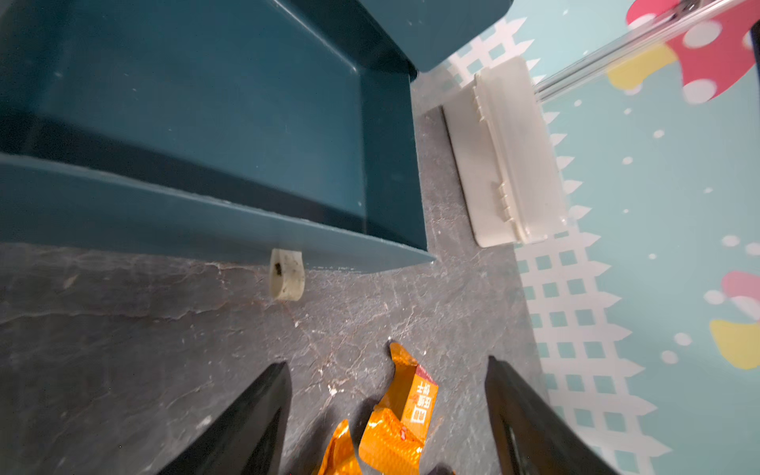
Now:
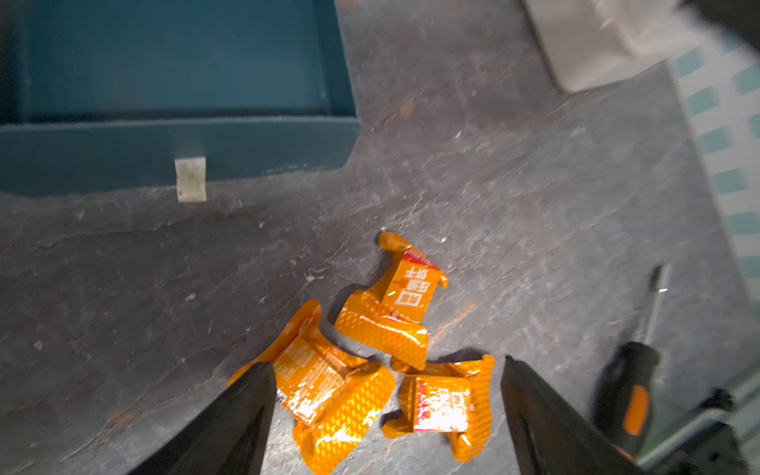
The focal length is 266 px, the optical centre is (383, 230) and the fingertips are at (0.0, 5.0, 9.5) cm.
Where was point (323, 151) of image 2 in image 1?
[378, 264]
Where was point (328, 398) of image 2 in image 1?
out of view
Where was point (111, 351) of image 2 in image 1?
out of view
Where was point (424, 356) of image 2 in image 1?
out of view
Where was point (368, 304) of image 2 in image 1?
[385, 424]
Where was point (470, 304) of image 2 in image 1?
[440, 416]
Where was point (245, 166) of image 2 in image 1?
[309, 261]
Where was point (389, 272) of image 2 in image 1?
[395, 385]
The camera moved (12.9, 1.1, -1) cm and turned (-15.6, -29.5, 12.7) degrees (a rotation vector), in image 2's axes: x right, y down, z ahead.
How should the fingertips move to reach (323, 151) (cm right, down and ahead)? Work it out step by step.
In image 1: (378, 264)
Lens distortion: small
With the camera's turn undone = (378, 264) rotated by (15.6, 29.5, -12.7) degrees = (527, 173)
Shift in x = 527 - 323 = 204 px
Pixels from centre = 527 - 383 = 144 px
Depth = (focal length · move right - pixels from centre · move ahead) / shift = (266 · 12.9 - 144 · (-1)) / 204 = (3431.4 - (-144)) / 204 = 3575.4 / 204 = 17.5 cm
Right of the camera ≈ -4.0 cm
Down from the camera ≈ -4.9 cm
Offset = (right, down, depth) - fingertips = (-4.0, -4.9, 17.5) - (0.0, 5.0, 9.5) = (-4.0, -9.9, 8.0) cm
Is that point where the fingertips would close? no
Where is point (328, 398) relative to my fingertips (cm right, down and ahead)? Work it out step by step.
In image 1: out of view, so can't triangulate
Depth by eye ≈ 16.7 cm
Right of the camera ≈ -3.4 cm
Down from the camera ≈ 9.9 cm
Offset = (right, down, depth) - fingertips = (-3.4, 9.9, 16.7) - (0.0, 5.0, 9.5) = (-3.4, 4.9, 7.2) cm
Is that point where the fingertips would close? no
